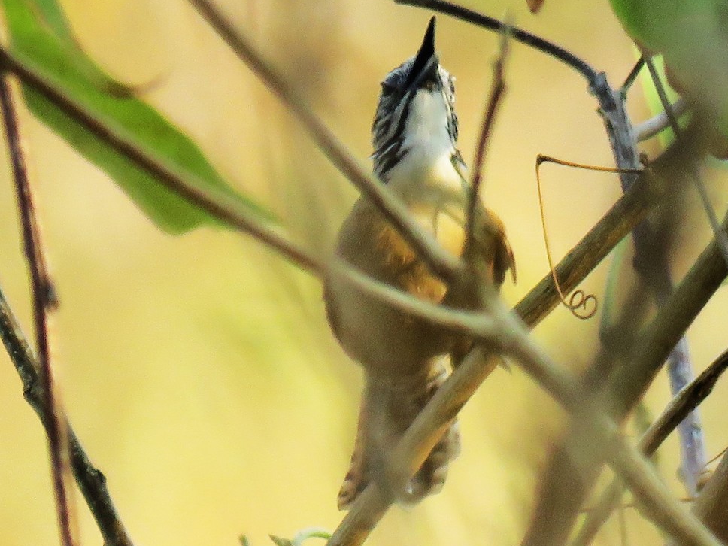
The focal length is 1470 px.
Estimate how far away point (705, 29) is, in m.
0.31
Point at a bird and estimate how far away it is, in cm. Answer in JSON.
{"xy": [392, 262], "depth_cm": 45.7}
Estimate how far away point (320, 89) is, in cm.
29.2
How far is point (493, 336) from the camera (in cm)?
25.7
